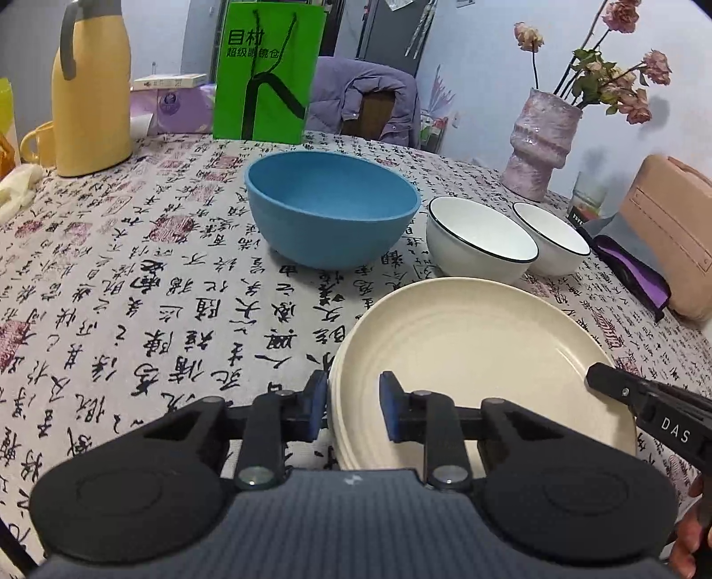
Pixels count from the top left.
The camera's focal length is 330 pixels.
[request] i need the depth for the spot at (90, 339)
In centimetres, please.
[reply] 17.8 cm
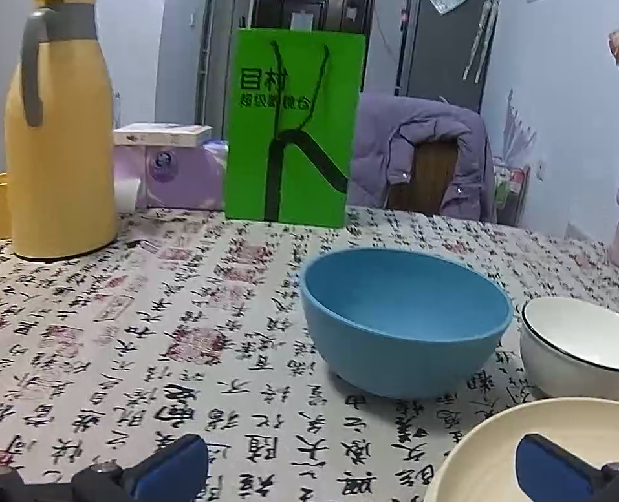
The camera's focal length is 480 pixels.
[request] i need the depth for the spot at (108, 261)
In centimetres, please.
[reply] 51.7 cm
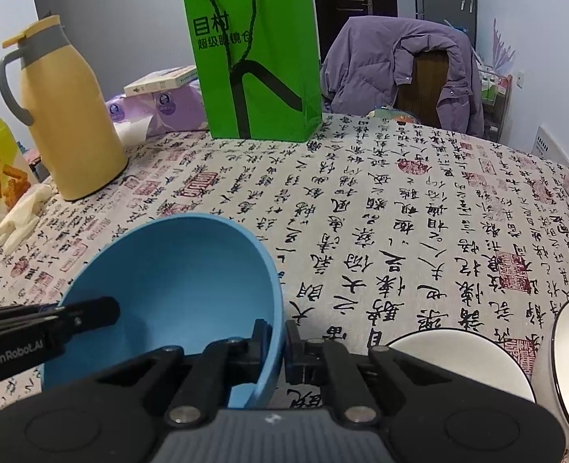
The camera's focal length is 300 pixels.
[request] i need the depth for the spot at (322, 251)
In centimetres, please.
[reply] 27.5 cm
